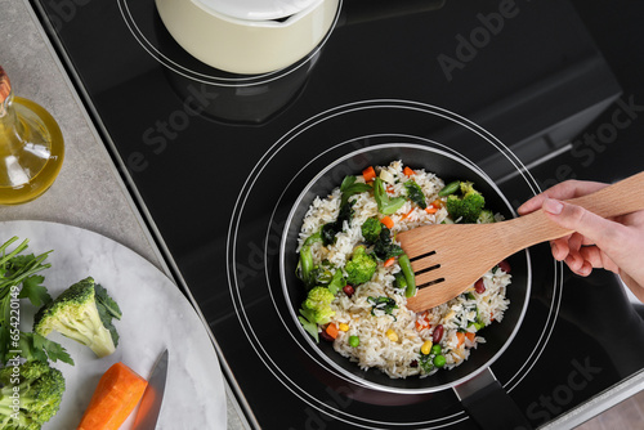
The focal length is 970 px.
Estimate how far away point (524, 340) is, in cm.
94.2
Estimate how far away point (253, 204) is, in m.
0.943
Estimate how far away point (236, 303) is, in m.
0.919
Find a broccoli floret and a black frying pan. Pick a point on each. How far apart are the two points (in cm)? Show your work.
Broccoli floret: pixel (81, 317), depth ≈ 83.8 cm
Black frying pan: pixel (447, 174), depth ≈ 95.9 cm
Gap in the image plane ≈ 35.7 cm
Depth gap = 95.9 - 83.8 = 12.1 cm
Straight-line distance = √(gap in the image plane² + depth gap²) = √(35.7² + 12.1²) = 37.7 cm
